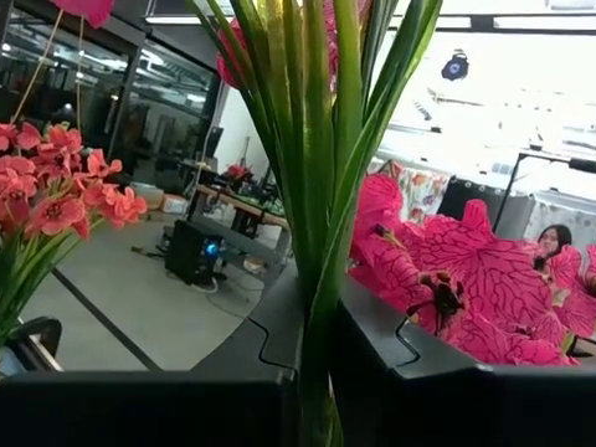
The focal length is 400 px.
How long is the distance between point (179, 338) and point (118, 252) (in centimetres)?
155.4

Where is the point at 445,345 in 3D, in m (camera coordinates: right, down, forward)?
(0.024, 0.020, 0.067)

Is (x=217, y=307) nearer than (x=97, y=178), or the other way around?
(x=97, y=178)

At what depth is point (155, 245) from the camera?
4.361m

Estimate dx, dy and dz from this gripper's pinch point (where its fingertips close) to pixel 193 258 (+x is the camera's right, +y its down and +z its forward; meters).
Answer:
(-0.955, 0.300, 3.508)

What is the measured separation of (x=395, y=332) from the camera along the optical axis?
71mm

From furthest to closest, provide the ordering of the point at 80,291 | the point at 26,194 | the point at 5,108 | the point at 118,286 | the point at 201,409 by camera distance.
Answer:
the point at 5,108
the point at 118,286
the point at 80,291
the point at 26,194
the point at 201,409

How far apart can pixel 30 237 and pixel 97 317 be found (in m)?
2.480

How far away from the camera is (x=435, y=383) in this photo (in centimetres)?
4.8

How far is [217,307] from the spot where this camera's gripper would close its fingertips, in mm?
3297

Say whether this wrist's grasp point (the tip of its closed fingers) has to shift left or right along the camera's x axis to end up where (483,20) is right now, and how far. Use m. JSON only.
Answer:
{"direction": "right", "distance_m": 1.110}

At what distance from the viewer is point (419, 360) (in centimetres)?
6.1

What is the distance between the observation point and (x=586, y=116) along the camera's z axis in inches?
139.06

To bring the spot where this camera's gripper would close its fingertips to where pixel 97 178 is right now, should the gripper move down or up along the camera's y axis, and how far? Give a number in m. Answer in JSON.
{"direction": "up", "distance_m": 0.053}

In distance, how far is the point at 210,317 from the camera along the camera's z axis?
3.059 metres

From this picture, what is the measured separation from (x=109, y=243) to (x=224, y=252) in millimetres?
1147

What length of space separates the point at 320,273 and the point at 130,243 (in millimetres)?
4386

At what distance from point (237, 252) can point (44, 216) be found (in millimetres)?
3598

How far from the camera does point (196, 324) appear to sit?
9.311 feet

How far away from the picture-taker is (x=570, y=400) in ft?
0.118

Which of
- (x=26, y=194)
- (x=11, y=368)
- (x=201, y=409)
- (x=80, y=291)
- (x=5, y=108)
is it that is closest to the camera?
(x=201, y=409)

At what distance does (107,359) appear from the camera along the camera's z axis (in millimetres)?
2087

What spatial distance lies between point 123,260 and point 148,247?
572mm

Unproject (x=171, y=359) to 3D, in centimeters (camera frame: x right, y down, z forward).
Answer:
(-72.8, 78.3, 230.5)

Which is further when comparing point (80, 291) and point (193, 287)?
point (193, 287)

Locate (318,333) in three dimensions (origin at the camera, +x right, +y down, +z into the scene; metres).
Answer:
(0.004, 0.024, 0.089)

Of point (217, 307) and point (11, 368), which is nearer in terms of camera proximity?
point (11, 368)
